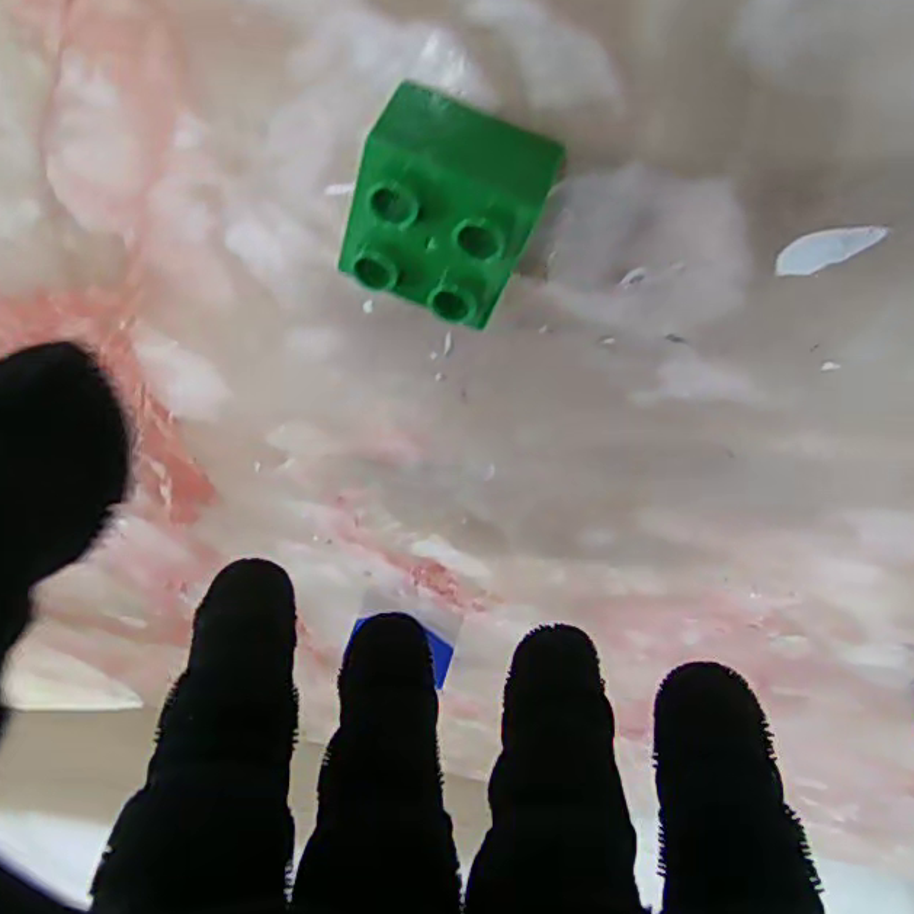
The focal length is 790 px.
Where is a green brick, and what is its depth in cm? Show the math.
Pixel: (455, 180)
Edge pixels: (404, 298), (481, 112)
Apparent span = sqrt((481 - 404)^2 + (298 - 112)^2) = 201 px
True span ≈ 3.6 cm
Depth = focal length * true span / apparent span = 790 * 3.6 / 201 = 14.1 cm
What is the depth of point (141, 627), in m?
0.44
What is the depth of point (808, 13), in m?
0.11
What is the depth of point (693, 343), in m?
0.17
